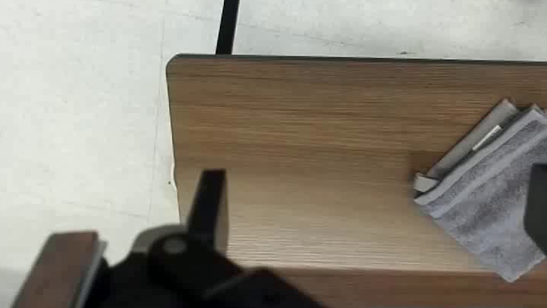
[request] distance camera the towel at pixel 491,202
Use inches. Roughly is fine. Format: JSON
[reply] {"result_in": 25}
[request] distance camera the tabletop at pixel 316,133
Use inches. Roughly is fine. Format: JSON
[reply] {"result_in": 26}
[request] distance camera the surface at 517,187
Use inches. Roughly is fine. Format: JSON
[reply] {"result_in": 25}
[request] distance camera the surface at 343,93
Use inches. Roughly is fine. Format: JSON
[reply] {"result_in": 25}
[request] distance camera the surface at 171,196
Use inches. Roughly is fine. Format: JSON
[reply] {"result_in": 62}
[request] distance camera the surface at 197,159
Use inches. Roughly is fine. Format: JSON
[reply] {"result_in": 27}
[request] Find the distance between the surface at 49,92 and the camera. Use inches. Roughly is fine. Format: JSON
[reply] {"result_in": 58}
